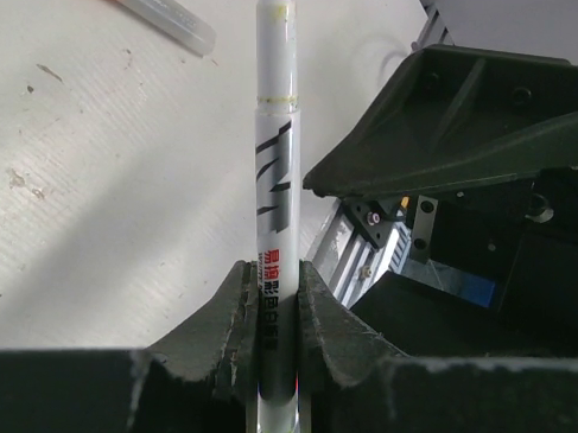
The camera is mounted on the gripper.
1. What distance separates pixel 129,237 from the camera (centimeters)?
29.0
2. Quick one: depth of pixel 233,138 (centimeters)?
36.2
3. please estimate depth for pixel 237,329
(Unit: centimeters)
9.0
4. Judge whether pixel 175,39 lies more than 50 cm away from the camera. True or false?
false
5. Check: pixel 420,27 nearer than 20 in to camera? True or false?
false
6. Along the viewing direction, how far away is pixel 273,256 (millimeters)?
110
